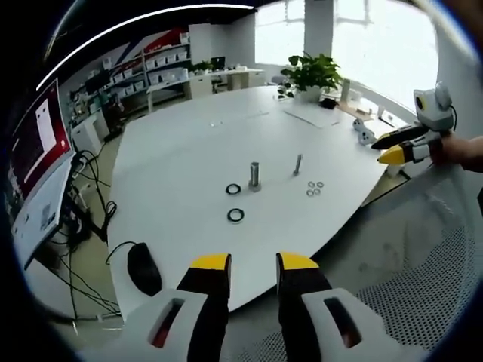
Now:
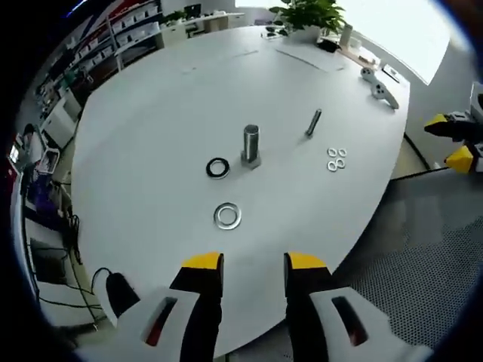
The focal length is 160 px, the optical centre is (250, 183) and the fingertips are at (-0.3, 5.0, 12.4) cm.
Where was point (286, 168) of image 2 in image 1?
[278, 192]
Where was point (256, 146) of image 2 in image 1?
[257, 174]
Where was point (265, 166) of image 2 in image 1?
[264, 190]
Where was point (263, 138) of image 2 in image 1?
[264, 172]
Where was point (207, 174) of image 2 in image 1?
[225, 192]
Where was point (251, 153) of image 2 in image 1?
[255, 179]
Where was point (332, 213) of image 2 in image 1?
[308, 222]
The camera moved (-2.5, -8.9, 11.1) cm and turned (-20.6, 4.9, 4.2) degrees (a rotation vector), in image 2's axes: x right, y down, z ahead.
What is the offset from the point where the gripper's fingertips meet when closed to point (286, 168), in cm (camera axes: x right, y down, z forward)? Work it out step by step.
In image 1: (278, 192)
Lens distortion: small
Without the rotation = (278, 192) rotated by (20.6, -4.9, -4.2) degrees = (263, 131)
Shift in y = 131 - 168 = -37 px
Pixels from centre = 131 - 183 = -52 px
Depth = (focal length * move down - pixels from centre * move ahead) / shift = (160 * (-8.9) - (-52) * 11.1) / (-37) = (-1424 - (-577.2)) / (-37) = -846.8 / (-37) = 22.9 cm
Right of the camera = (x - centre x) * depth / focal length = (286 - 250) * 22.9 / 160 = 5.2 cm
Down from the camera = (y - centre y) * depth / focal length = (168 - 183) * 22.9 / 160 = -2.1 cm
Offset = (right, down, depth) - fingertips = (5.2, -2.1, 22.9) - (-0.3, 5.0, 12.4) = (5.5, -7.1, 10.5) cm
Would closing now pinch that exact spot? no
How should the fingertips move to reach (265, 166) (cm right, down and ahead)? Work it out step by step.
In image 1: (264, 190)
Lens distortion: small
Without the rotation = (264, 190) rotated by (20.6, -4.9, -4.2) degrees = (249, 130)
Shift in y = 130 - 166 = -36 px
Pixels from centre = 130 - 183 = -53 px
Depth = (focal length * move down - pixels from centre * move ahead) / shift = (160 * (-8.9) - (-53) * 11.1) / (-36) = (-1424 - (-588.3)) / (-36) = -835.7 / (-36) = 23.2 cm
Right of the camera = (x - centre x) * depth / focal length = (265 - 250) * 23.2 / 160 = 2.2 cm
Down from the camera = (y - centre y) * depth / focal length = (166 - 183) * 23.2 / 160 = -2.5 cm
Offset = (right, down, depth) - fingertips = (2.2, -2.5, 23.2) - (-0.3, 5.0, 12.4) = (2.5, -7.5, 10.8) cm
Would closing now pinch that exact spot? no
